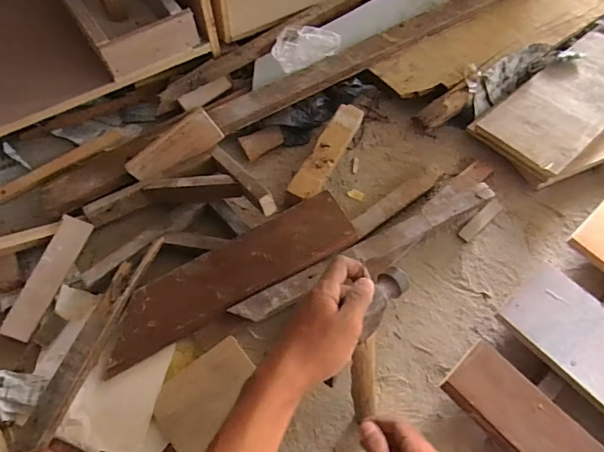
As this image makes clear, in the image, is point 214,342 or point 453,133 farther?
point 453,133

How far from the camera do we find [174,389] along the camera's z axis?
1.768 feet

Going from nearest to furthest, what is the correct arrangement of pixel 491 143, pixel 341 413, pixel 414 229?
1. pixel 341 413
2. pixel 414 229
3. pixel 491 143

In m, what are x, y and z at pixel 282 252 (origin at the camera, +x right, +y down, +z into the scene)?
(-0.027, 0.036, 0.591)

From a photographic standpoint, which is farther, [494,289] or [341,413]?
[494,289]

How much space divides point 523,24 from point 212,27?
571mm

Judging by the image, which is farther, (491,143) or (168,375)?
(491,143)

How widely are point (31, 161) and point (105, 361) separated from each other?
37.5 centimetres

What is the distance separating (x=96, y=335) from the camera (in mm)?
545

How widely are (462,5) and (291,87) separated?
0.393 meters

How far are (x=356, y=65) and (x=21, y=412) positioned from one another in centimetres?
71.1

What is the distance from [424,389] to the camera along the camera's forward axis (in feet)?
1.827

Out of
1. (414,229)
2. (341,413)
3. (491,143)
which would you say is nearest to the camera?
(341,413)

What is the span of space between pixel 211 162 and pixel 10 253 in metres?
0.310

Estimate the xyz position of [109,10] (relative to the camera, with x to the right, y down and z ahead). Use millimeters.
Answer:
(-313, -350, 699)

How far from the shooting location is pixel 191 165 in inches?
26.58

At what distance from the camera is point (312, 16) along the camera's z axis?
77.5 centimetres

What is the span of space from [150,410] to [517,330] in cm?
46.5

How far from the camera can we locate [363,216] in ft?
2.107

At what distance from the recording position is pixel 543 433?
0.497 metres

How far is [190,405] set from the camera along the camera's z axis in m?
0.536

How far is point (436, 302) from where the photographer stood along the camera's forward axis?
60.8 centimetres

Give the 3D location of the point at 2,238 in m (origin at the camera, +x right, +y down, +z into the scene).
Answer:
(-0.425, 0.018, 0.612)
